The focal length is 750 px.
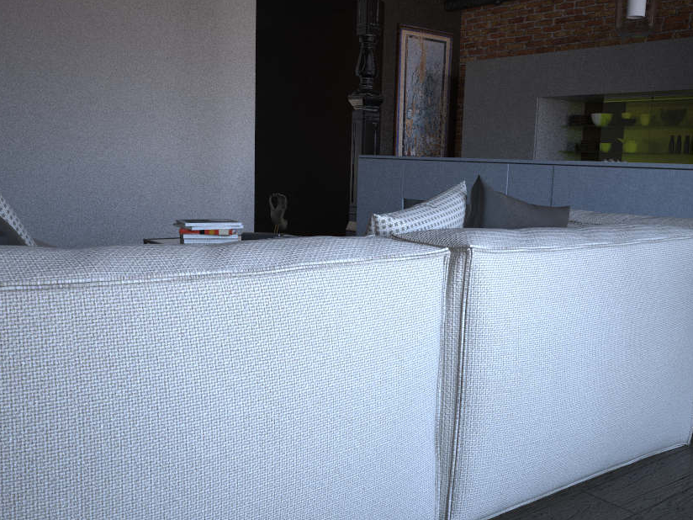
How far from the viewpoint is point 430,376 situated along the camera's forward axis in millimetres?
1505

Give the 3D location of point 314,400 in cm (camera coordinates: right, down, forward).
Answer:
(-5, 24, 130)

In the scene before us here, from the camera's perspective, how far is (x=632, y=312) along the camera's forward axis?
73.8 inches

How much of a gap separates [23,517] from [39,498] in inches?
1.2

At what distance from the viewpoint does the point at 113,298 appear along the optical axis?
1.12 meters

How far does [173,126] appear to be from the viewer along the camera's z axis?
21.6 ft

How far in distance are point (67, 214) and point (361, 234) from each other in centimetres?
255

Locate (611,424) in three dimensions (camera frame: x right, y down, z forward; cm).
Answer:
(67, 42, 186)

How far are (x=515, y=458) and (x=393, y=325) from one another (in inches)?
20.0

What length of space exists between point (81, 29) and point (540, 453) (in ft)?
18.0

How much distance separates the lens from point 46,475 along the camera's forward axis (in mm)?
1043

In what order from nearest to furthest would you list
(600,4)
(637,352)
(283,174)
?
(637,352), (600,4), (283,174)

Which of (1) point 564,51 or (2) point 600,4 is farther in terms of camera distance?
(2) point 600,4

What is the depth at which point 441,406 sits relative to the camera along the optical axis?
1.61 m

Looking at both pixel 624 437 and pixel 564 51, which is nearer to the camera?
pixel 624 437

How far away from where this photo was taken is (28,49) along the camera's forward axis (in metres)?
5.83

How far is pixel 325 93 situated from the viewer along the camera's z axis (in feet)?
28.5

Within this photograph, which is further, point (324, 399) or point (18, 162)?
point (18, 162)

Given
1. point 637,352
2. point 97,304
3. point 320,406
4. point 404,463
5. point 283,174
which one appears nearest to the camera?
point 97,304

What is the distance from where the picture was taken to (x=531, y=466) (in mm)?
1706

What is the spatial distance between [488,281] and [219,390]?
2.14 ft

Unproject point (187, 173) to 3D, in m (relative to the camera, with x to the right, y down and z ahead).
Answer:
(-1.40, -0.76, 6.71)

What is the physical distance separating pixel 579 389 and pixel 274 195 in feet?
7.76
